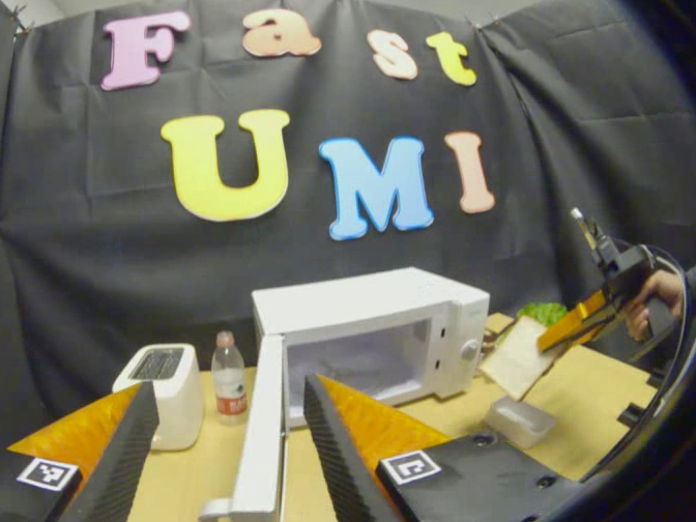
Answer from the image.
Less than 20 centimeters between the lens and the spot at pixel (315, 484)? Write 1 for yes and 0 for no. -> 0
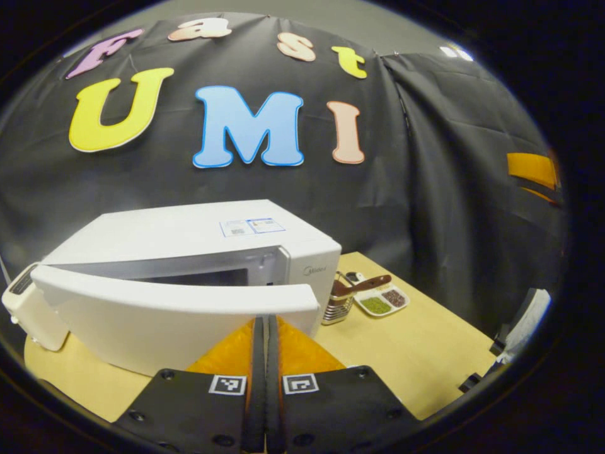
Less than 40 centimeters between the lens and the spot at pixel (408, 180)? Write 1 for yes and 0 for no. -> 0
